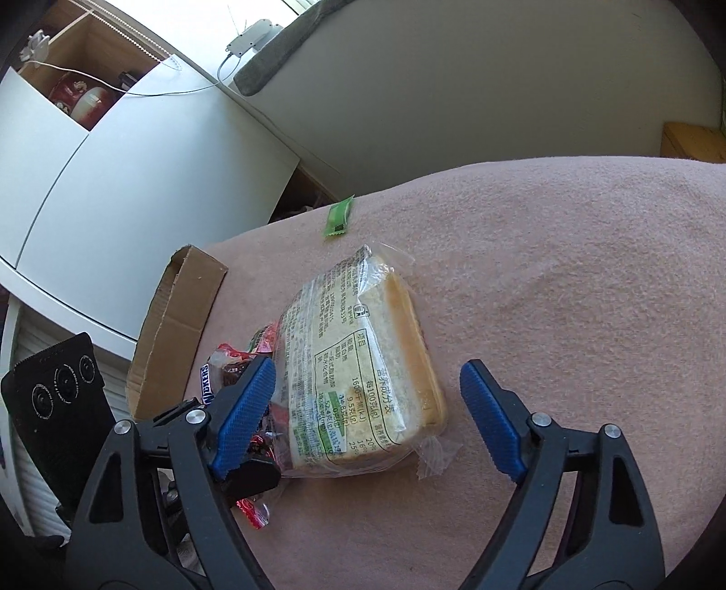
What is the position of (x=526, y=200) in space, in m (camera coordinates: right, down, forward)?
(0.092, -0.049, 0.135)

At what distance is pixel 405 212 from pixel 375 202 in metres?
0.04

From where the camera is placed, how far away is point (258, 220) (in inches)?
25.70

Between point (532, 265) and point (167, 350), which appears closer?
point (532, 265)

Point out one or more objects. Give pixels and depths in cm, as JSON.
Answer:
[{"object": "open cardboard box", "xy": [181, 312], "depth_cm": 29.8}, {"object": "cloth", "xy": [566, 272], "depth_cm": 10.7}, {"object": "white cabinet", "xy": [135, 191], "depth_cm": 40.3}]

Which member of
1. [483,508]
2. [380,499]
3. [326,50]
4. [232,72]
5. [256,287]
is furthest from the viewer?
[232,72]

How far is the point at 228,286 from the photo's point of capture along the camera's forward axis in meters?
0.33

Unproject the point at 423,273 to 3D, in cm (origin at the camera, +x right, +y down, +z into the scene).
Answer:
(3.4, -0.7, 16.0)

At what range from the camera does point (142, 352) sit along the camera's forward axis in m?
0.37

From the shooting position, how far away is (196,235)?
52.6 cm

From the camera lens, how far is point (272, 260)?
10.97 inches

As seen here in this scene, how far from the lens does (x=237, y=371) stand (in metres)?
0.17

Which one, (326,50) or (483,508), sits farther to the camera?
(326,50)

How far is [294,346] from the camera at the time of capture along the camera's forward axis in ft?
0.46

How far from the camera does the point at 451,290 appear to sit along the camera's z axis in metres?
0.14

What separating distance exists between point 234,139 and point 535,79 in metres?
0.69

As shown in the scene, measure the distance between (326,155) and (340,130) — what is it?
0.10m

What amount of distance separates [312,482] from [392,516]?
0.06 m
